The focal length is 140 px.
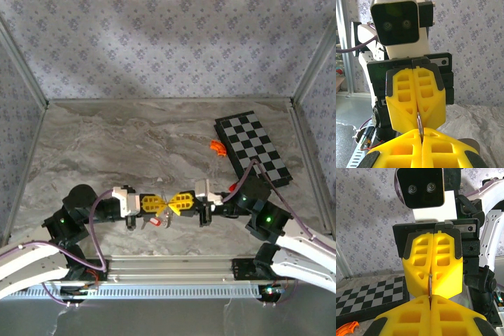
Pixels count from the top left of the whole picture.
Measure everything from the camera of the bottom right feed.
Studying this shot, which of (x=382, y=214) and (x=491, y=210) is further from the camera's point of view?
(x=382, y=214)

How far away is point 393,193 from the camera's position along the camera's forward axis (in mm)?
680

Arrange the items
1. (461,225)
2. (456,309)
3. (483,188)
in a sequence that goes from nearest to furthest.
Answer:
(456,309), (461,225), (483,188)

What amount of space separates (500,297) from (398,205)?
60.9cm

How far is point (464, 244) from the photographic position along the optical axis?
159 millimetres

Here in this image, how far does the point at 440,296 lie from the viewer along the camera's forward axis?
0.277 feet

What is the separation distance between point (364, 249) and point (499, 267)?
0.745m

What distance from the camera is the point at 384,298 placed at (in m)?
0.547

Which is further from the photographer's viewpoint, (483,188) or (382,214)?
(382,214)

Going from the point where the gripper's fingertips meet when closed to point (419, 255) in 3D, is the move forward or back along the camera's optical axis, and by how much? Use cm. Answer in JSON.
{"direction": "forward", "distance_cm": 2.4}

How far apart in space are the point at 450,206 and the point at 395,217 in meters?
0.615

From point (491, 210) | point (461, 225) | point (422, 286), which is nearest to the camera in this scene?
point (422, 286)

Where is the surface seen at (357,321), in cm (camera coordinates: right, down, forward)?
(-22.7, 25.5, 51.2)

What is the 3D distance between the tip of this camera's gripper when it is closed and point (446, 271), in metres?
0.026

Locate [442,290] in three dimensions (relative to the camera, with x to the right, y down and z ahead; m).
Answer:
(0.016, 0.028, 0.098)

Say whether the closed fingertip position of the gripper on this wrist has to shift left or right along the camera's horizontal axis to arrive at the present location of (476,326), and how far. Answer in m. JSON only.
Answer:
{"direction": "right", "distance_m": 0.017}

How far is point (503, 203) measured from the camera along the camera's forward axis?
0.400m

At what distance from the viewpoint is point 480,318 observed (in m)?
0.061

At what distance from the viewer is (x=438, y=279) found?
99mm

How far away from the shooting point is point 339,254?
86.5 cm

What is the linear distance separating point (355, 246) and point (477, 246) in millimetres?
823

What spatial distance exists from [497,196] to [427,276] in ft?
1.223

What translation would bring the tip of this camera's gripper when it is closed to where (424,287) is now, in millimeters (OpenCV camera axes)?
(-3, -11, 3)

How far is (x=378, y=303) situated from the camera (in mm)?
526

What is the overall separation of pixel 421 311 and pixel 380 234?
0.760 metres

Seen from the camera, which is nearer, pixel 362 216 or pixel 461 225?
pixel 461 225

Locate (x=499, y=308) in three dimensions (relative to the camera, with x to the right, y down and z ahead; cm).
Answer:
(26.1, 18.6, 43.3)
